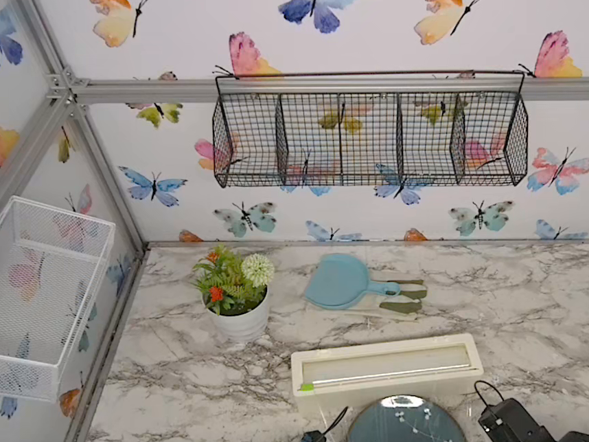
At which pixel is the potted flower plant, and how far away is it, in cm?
(234, 290), 90.4 cm
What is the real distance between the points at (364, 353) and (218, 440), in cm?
30.5
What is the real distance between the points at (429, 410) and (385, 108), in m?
0.559
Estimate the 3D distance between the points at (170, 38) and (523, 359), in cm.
88.0
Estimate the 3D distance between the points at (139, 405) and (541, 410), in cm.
75.5
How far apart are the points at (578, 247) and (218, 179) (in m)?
0.838
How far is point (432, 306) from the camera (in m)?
1.120
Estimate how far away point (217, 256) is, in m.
0.947
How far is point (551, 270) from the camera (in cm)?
118.7
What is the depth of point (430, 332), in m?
1.076
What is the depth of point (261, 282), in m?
0.970
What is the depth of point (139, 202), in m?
1.173
